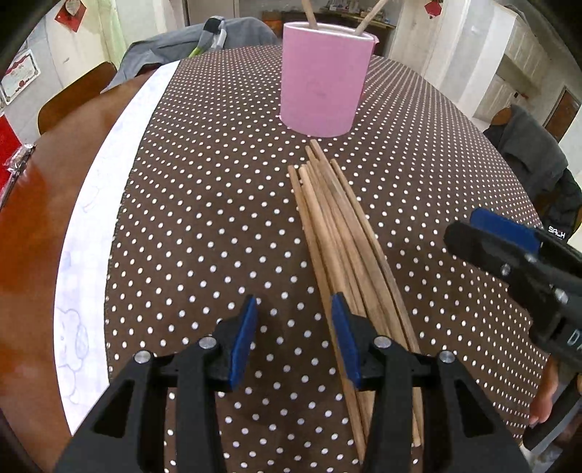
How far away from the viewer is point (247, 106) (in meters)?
0.224

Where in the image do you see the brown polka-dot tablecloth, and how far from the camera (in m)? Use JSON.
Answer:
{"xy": [204, 204], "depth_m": 0.157}

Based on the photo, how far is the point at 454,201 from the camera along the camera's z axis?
18.1 centimetres

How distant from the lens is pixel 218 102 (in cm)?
23.0

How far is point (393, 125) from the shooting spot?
0.231 m

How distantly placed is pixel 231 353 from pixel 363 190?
6.04 inches

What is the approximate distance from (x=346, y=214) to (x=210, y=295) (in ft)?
0.345

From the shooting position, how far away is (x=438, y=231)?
0.159m

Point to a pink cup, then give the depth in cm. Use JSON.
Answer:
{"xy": [320, 80], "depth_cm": 14.6}

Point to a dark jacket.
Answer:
[527,156]

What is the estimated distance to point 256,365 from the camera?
112 millimetres

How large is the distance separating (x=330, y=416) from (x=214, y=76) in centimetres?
43.4

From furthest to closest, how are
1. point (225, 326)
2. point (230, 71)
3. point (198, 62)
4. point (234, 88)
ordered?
point (198, 62) > point (230, 71) > point (234, 88) > point (225, 326)

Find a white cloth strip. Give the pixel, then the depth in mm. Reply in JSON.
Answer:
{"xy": [109, 182], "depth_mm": 164}

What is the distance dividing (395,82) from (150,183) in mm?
453

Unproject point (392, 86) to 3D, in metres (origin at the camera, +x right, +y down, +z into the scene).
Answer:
(0.183, -0.289, 0.307)

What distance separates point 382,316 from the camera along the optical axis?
0.398 ft

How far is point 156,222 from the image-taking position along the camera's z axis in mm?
148

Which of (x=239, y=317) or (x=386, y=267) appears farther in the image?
(x=386, y=267)

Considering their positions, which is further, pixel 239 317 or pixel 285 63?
pixel 285 63

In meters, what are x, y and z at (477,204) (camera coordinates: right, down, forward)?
(0.203, -0.043, 0.181)
